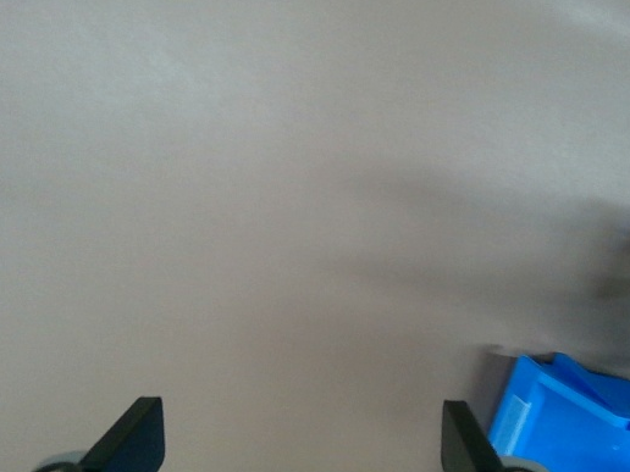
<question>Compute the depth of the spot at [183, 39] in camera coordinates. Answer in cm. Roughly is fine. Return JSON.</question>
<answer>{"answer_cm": 53}</answer>
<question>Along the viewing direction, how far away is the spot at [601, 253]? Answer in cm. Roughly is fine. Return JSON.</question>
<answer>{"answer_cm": 58}</answer>
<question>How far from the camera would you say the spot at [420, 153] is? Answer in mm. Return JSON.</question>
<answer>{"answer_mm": 557}</answer>
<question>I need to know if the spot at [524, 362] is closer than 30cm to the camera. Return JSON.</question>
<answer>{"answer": false}</answer>
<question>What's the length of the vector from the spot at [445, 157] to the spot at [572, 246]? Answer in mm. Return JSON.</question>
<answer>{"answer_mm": 201}</answer>
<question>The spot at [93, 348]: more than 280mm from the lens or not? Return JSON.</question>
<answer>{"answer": true}</answer>
